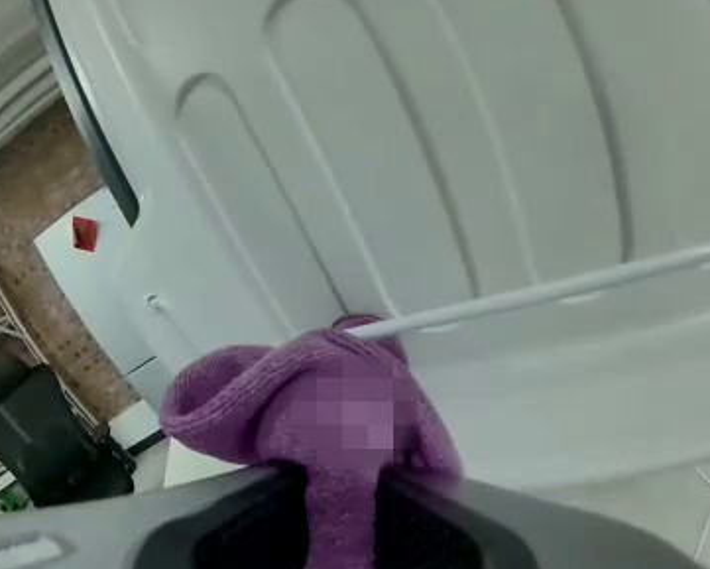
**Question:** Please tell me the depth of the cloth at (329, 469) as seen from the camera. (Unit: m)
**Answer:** approx. 0.083 metres

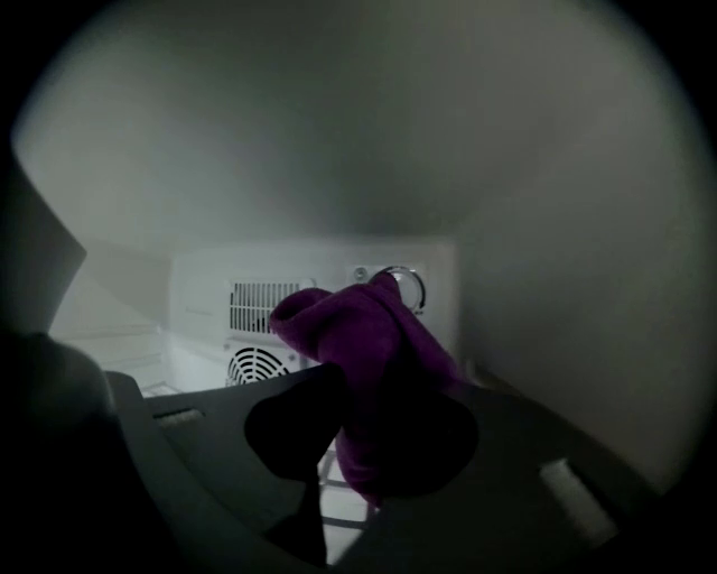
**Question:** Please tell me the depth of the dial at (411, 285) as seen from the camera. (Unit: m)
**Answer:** approx. 0.115 metres

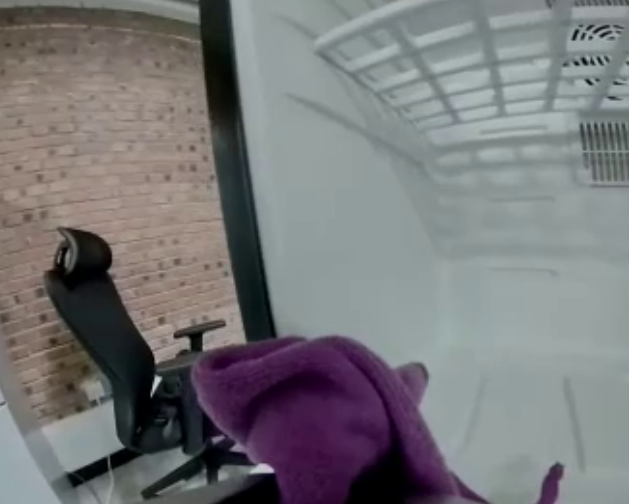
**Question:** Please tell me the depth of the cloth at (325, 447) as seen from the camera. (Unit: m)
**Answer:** approx. 0.076 metres

